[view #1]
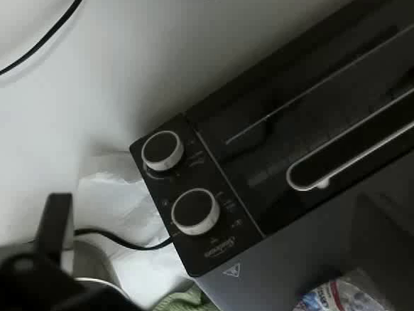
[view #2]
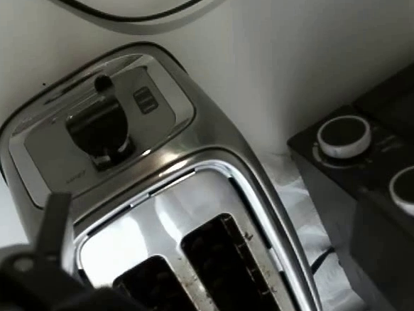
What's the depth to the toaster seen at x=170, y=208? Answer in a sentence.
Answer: In this image, the depth of the toaster seen at x=170, y=208 is roughly 0.304m.
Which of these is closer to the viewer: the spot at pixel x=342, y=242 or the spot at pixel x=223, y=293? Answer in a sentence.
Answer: Out of the spot at pixel x=342, y=242 and the spot at pixel x=223, y=293, closest to the camera is the spot at pixel x=223, y=293.
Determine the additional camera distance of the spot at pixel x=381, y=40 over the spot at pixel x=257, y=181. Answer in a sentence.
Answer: Along the depth axis, the spot at pixel x=381, y=40 lies beyond the spot at pixel x=257, y=181 by 0.217m.
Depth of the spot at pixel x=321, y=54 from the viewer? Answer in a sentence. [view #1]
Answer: The picture puts the spot at pixel x=321, y=54 at a depth of 0.544m.
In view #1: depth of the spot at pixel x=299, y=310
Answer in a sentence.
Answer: The spot at pixel x=299, y=310 sits 0.494m from the camera.
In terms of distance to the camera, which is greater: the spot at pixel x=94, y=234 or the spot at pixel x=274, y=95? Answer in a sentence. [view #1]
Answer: In terms of distance to the camera, between the spot at pixel x=94, y=234 and the spot at pixel x=274, y=95 the larger belongs to the spot at pixel x=94, y=234.
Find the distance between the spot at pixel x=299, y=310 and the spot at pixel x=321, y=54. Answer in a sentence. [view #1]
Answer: Going straight from the spot at pixel x=299, y=310 to the spot at pixel x=321, y=54 covers 0.247m.
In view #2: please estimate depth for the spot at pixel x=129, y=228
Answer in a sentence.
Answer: The camera sees the spot at pixel x=129, y=228 at a depth of 0.298m.
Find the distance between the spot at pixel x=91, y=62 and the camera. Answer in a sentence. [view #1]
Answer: From the lens, the spot at pixel x=91, y=62 is about 0.518m away.
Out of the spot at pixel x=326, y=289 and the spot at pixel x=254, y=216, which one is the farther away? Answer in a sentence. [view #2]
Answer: Of the spot at pixel x=326, y=289 and the spot at pixel x=254, y=216, the one with the larger depth is the spot at pixel x=326, y=289.
